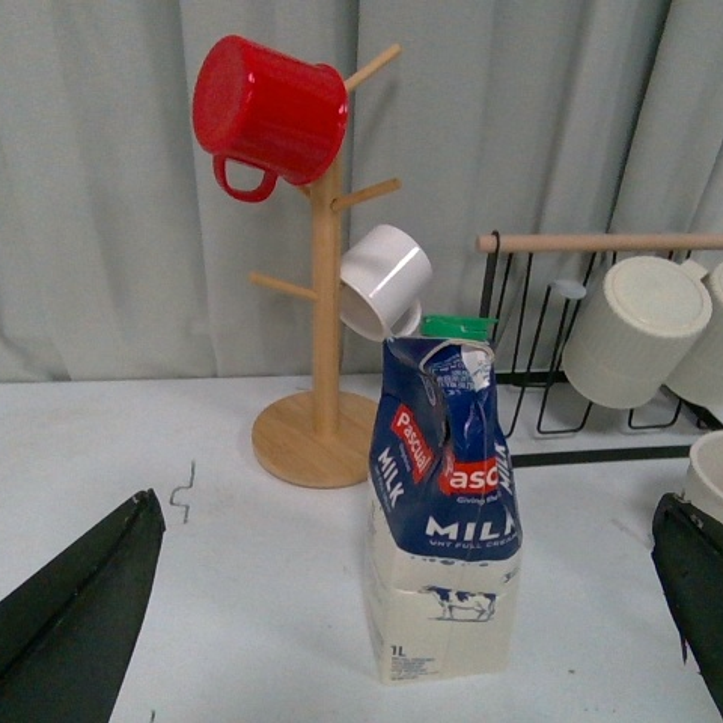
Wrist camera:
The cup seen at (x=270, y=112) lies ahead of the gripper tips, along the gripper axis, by 285 mm.
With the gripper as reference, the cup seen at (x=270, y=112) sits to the left.
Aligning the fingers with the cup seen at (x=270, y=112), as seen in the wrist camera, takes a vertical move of 27 mm up.
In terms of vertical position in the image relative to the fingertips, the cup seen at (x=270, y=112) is further up.
